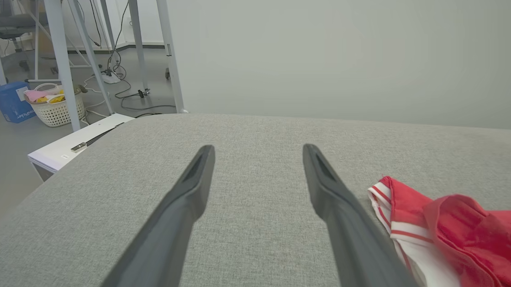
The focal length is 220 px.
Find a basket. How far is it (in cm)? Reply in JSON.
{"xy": [51, 112], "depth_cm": 122.8}
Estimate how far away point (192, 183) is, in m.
0.080
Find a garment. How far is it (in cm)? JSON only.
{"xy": [486, 241], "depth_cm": 17.2}
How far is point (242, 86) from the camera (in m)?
0.686
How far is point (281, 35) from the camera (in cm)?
58.7
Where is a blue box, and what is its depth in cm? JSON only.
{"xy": [17, 110], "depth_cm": 130.3}
